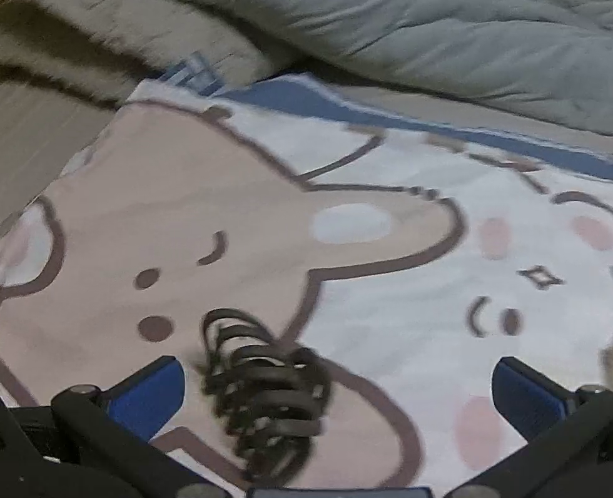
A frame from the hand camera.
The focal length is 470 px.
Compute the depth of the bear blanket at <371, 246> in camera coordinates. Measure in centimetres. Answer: Depth: 34.9 centimetres.
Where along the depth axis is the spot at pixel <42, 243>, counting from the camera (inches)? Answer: About 12.7 inches from the camera.
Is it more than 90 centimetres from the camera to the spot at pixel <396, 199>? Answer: No
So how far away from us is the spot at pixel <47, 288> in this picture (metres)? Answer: About 0.307 metres from the camera.
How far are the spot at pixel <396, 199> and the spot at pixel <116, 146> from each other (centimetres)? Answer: Looks like 26.1 centimetres.
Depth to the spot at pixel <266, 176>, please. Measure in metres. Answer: Depth: 0.411 metres.
